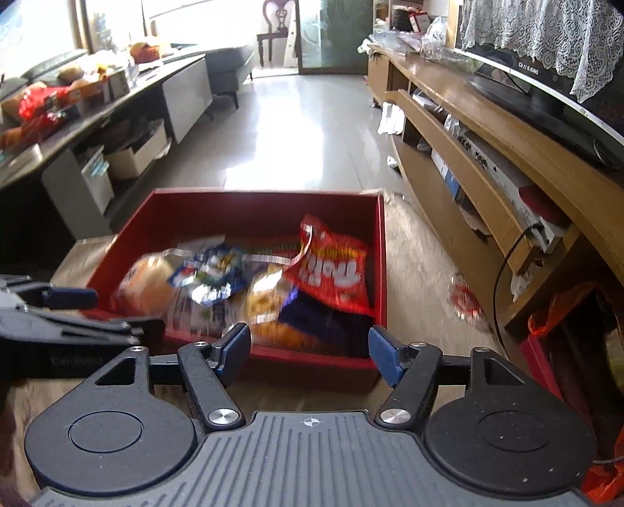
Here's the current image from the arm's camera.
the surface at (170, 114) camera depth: 87.3cm
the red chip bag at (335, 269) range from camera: 23.7cm
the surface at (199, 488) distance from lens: 3.5cm
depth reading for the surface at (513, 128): 35.6cm
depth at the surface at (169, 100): 84.7cm
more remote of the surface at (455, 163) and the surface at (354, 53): The surface at (354, 53)
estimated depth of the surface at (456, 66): 76.0cm
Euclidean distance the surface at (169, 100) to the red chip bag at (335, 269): 101.5cm
